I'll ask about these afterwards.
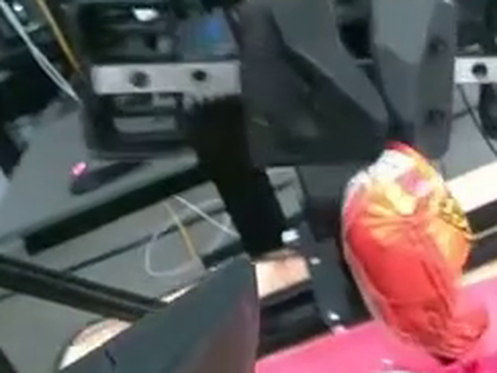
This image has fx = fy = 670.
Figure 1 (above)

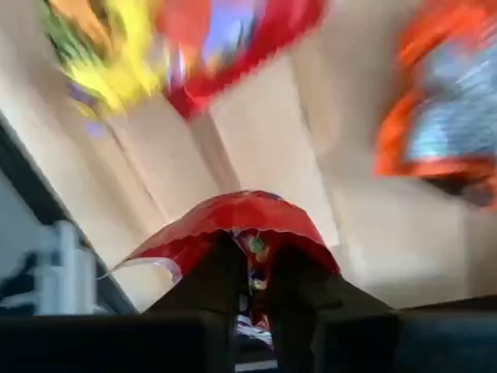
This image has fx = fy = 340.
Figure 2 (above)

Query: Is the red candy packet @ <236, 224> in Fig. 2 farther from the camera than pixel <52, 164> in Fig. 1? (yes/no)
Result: no
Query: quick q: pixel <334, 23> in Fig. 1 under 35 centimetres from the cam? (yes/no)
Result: yes
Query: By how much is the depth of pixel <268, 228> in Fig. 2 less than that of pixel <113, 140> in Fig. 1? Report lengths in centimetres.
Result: 16.6
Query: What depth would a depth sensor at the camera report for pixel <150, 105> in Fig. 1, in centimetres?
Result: 24.9
